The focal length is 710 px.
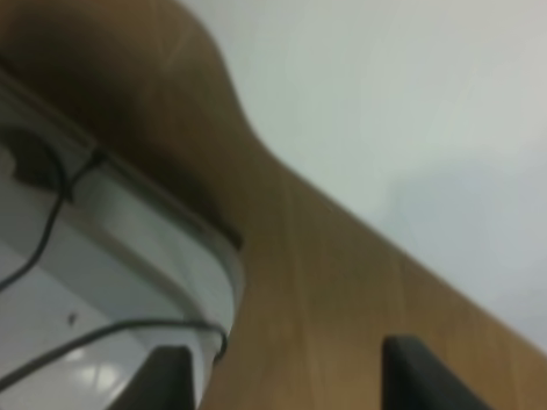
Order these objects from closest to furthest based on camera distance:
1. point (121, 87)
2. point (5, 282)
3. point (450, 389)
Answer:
point (450, 389)
point (5, 282)
point (121, 87)

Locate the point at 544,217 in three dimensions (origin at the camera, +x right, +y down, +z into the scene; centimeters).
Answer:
(10.6, 0.5, 28.1)

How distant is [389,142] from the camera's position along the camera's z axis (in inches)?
11.03

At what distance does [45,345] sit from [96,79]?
2.060 ft

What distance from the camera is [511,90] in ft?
0.90

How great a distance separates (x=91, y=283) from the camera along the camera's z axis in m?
0.52

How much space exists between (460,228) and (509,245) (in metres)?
0.02

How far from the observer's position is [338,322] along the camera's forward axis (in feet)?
3.58

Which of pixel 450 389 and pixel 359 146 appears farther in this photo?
pixel 359 146

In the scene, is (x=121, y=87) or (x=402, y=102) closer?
(x=402, y=102)

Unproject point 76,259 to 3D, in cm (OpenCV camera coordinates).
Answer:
(-14.5, 4.0, 52.0)

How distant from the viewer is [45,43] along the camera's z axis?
1.07m

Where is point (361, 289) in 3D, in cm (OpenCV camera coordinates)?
(13.3, 12.8, 107.4)

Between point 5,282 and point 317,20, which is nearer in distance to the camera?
point 317,20

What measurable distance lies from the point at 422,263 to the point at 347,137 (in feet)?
0.20

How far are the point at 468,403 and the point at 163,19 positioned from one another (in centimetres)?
100.5

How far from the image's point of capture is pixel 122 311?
518 millimetres

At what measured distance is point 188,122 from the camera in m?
1.05

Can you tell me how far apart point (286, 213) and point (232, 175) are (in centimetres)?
9.8

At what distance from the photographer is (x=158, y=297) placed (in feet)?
1.77

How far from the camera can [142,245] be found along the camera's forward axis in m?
0.76

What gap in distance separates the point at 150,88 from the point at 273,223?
273 millimetres

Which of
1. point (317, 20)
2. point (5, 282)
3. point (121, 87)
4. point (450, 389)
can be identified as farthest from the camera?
point (121, 87)
